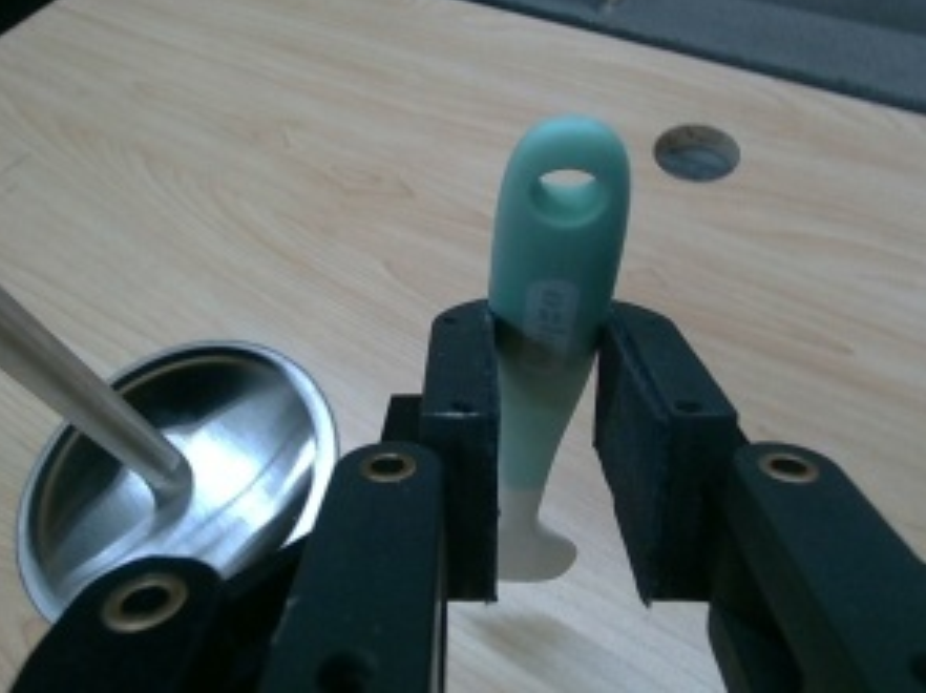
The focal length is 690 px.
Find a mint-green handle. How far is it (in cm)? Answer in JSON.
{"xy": [559, 228], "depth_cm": 9.0}
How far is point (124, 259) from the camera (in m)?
0.400
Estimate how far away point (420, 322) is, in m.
0.355
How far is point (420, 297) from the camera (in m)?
0.364
